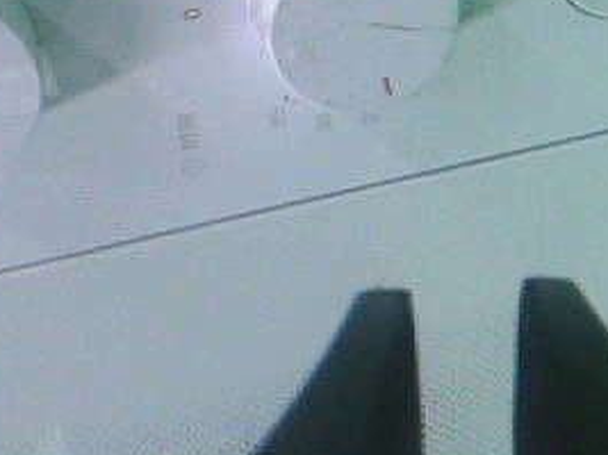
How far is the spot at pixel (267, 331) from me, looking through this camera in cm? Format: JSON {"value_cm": 25.7}
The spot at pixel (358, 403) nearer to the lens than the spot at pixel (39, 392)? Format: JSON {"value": true}
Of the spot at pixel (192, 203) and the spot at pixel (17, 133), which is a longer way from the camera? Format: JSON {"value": "spot at pixel (192, 203)"}
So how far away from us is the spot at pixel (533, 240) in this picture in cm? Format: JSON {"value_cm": 26.3}
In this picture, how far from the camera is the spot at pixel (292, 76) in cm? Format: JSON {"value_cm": 20.4}
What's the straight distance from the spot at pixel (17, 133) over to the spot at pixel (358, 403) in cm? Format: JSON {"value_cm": 12.0}
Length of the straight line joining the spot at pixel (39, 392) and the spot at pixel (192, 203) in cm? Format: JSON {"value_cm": 5.2}
